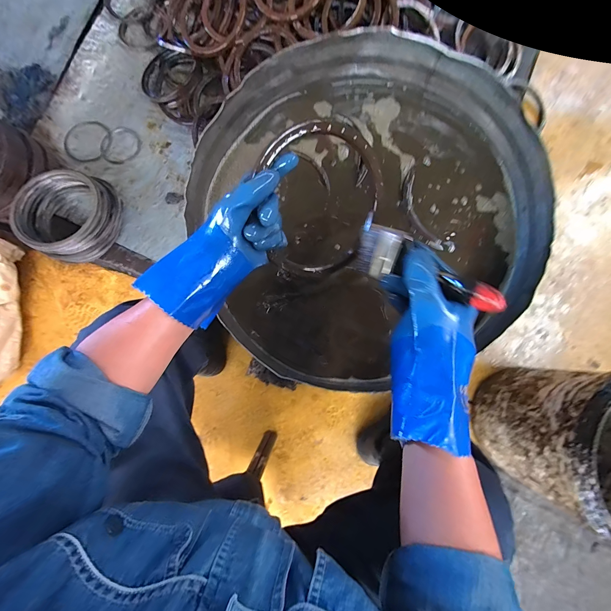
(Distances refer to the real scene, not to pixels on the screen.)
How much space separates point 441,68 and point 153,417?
700mm

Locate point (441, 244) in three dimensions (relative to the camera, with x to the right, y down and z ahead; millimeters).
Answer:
(235, -104, 517)

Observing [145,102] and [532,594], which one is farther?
[145,102]

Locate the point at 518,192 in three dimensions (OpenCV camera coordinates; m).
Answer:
(0.368, -0.195, 0.520)

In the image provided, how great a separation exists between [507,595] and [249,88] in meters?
0.697

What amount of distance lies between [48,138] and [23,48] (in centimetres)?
40.8

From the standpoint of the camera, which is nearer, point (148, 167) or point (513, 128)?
point (513, 128)

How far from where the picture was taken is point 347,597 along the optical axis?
21.5 cm

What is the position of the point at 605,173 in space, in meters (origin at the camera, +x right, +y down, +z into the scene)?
(0.844, -0.372, 0.847)

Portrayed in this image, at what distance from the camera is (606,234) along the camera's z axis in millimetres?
820

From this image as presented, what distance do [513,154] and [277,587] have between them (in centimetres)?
66.7

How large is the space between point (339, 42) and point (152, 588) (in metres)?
0.713

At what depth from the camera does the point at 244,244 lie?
0.348 m

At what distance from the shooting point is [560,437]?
0.491 meters

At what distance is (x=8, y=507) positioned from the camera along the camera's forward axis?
0.188 m

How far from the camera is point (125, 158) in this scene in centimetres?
86.7

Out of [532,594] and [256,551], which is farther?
[532,594]

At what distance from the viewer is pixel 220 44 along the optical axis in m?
0.780

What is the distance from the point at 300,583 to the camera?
22.8cm

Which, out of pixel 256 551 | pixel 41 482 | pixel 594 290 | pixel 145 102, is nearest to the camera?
pixel 41 482

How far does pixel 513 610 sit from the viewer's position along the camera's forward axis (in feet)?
0.801

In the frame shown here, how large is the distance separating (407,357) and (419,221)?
1.021ft

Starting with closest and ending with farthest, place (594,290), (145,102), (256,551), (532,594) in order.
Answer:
(256,551), (532,594), (594,290), (145,102)
